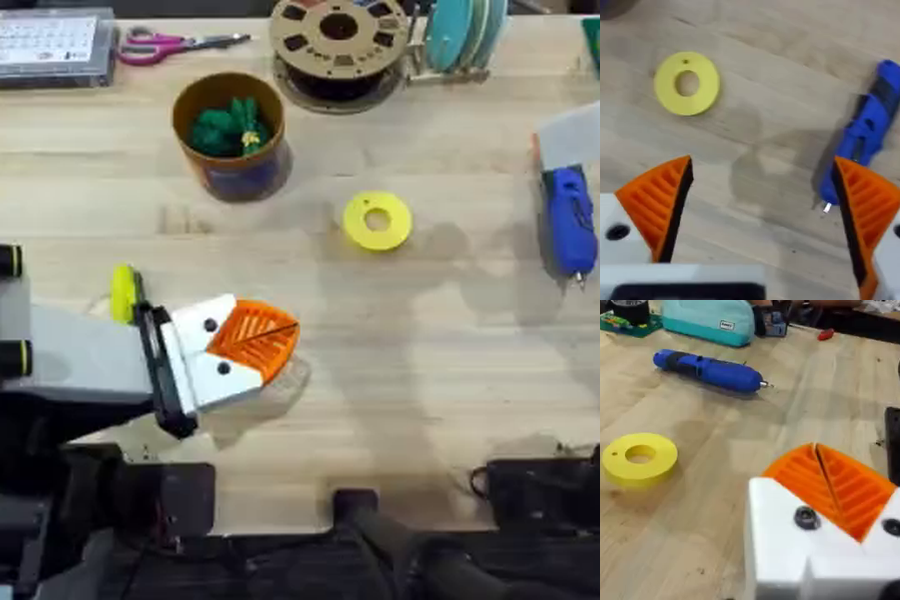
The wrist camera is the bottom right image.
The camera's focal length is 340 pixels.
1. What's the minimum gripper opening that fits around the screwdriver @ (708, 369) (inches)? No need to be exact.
2 in
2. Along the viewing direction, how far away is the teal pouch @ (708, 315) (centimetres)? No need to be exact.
76 cm
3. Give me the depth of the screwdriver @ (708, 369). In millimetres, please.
582 mm
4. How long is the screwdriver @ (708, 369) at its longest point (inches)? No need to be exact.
8 in
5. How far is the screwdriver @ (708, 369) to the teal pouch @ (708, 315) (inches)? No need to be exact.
9 in
